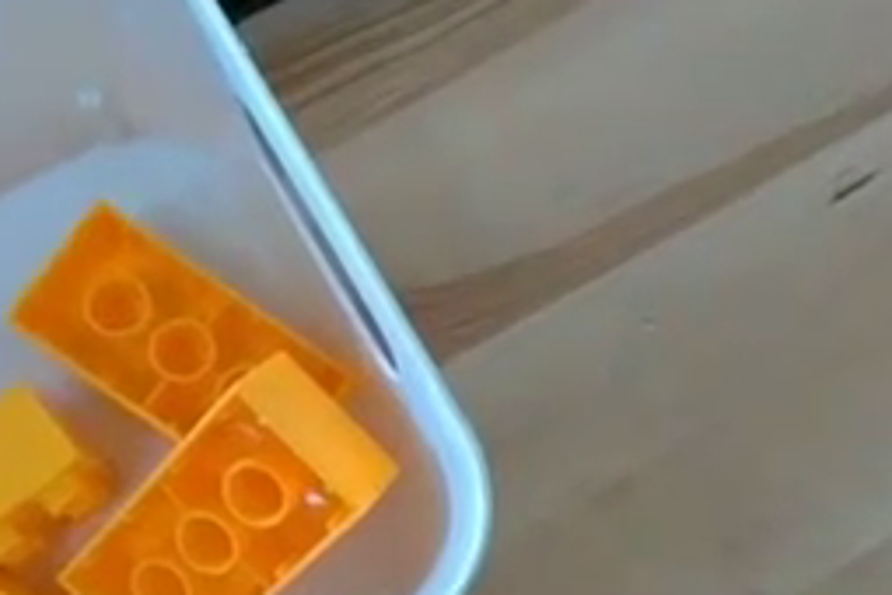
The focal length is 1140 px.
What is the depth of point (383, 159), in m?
0.265
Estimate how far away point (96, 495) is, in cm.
23.1
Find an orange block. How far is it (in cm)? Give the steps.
Position in the image: (127, 313)
Endpoints: (135, 411), (224, 285)
Size in the image = √((224 − 135)² + (411 − 285)²) = 154 px
Actual size ≈ 3.1 cm
Distance from the camera = focal length × actual size ÷ size in the image = 1140 × 3.1 ÷ 154 = 22.9 cm
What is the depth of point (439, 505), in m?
0.255
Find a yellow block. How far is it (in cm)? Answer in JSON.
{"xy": [5, 481], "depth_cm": 21.4}
